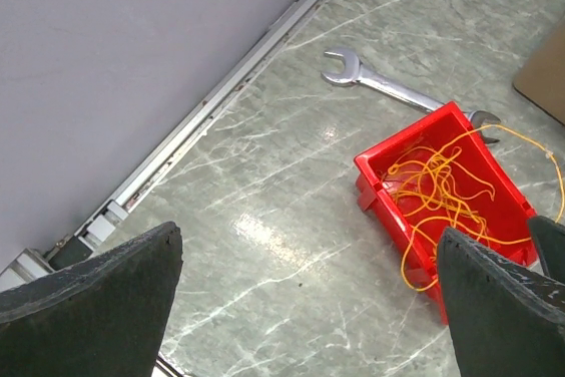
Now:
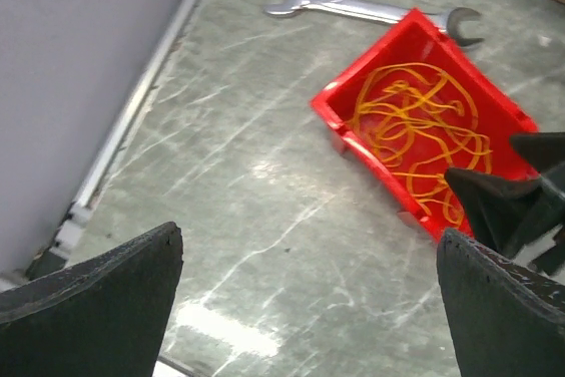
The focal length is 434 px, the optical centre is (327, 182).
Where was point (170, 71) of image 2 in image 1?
[230, 107]
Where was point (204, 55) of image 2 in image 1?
[264, 100]
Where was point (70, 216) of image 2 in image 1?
[104, 211]
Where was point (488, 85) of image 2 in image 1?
[504, 178]
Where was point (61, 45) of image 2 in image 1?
[158, 63]
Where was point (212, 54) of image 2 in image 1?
[271, 101]
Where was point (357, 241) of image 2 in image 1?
[363, 289]
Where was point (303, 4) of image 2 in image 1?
[356, 79]
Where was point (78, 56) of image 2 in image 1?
[165, 75]
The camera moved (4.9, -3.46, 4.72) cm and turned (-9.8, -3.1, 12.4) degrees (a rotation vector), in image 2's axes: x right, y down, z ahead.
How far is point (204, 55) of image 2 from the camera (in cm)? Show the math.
In image 1: (264, 100)
Lens distortion: small
With the camera's turn undone = (264, 100) rotated by (9.8, 3.1, -12.4) degrees = (260, 35)
Shift in x = 260 − 204 = 56 px
Pixels from centre = 260 − 327 = -67 px
Depth = (focal length × move right − pixels from centre × move ahead) ÷ shift = (434 × 4.9 − (-67) × 4.72) ÷ 56 = (2126.6 − (-316.24)) ÷ 56 = 2442.84 ÷ 56 = 43.6 cm
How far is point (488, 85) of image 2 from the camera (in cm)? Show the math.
In image 1: (504, 178)
Lens distortion: small
With the camera's turn undone = (504, 178) rotated by (9.8, 3.1, -12.4) degrees = (523, 60)
Shift in x = 523 − 488 = 35 px
Pixels from centre = 523 − 327 = 196 px
Depth = (focal length × move right − pixels from centre × move ahead) ÷ shift = (434 × 4.9 − 196 × 4.72) ÷ 35 = (2126.6 − 925.12) ÷ 35 = 1201.48 ÷ 35 = 34.3 cm
